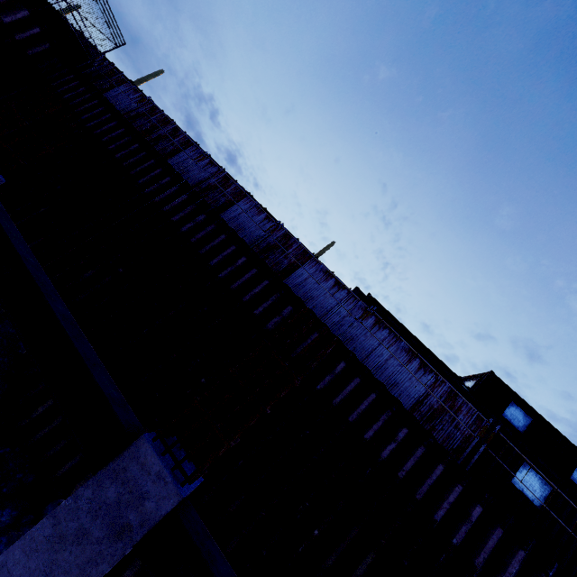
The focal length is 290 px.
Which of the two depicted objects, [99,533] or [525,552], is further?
[525,552]

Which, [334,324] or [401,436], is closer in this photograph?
[401,436]

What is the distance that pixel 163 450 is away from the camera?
8.34 feet

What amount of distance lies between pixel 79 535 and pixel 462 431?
32.8ft

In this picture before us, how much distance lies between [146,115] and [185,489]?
16786mm

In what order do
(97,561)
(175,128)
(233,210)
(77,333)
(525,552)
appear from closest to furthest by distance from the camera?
(97,561) → (77,333) → (525,552) → (233,210) → (175,128)

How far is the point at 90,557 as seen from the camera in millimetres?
2131

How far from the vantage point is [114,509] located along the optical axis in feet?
7.36

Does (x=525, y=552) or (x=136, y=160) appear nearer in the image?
(x=525, y=552)

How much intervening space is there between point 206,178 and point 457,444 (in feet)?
44.4

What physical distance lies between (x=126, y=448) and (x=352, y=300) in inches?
352

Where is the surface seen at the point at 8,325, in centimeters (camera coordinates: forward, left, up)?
(749, 727, -95)

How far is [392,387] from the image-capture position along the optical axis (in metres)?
9.39

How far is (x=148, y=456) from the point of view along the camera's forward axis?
238 cm

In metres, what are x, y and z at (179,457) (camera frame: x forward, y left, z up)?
(2.72, 1.03, -1.60)

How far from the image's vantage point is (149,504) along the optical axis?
226cm

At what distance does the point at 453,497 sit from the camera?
618 centimetres

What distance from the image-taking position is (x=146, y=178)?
9500 mm

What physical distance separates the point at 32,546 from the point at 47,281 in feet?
8.30

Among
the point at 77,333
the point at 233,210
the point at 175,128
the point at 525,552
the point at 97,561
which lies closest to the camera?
the point at 97,561

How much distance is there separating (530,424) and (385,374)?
6.93 metres

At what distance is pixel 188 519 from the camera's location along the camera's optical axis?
242cm

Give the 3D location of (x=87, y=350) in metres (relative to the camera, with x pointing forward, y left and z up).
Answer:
(3.04, 2.11, -0.65)
